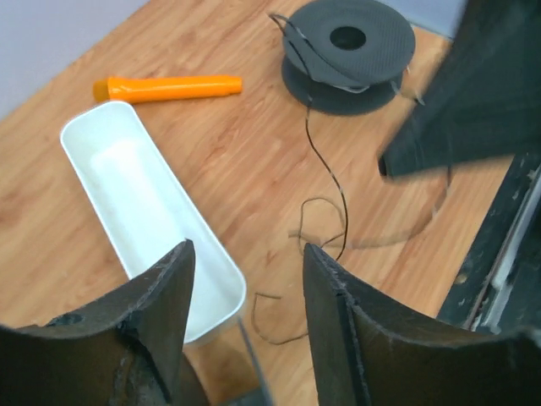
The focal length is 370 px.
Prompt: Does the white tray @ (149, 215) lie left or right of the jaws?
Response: left

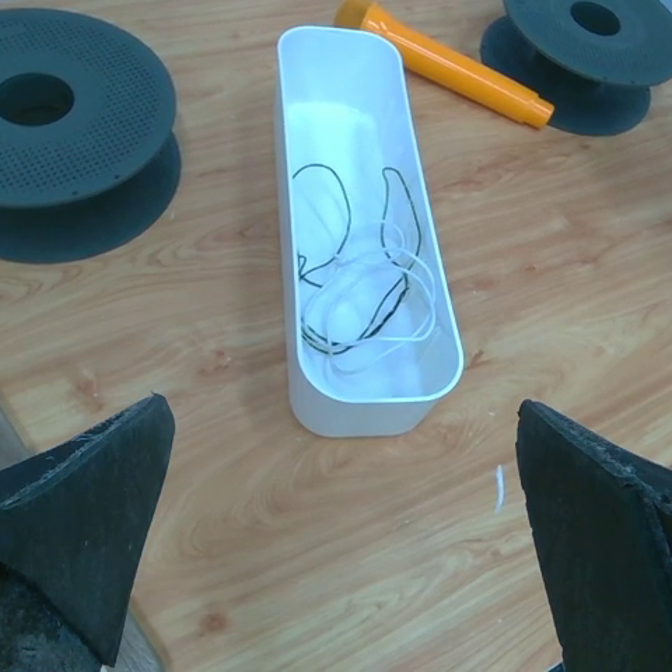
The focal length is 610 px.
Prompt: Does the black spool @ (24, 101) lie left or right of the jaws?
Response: left

